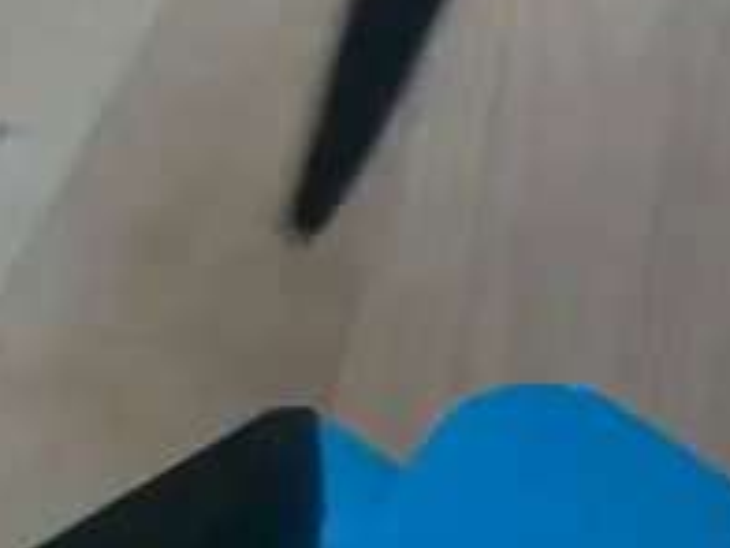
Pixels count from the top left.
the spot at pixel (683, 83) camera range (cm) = 23.7
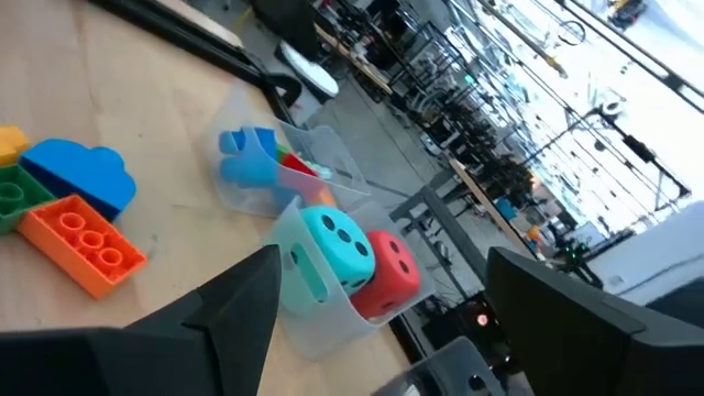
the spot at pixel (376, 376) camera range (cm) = 37.7
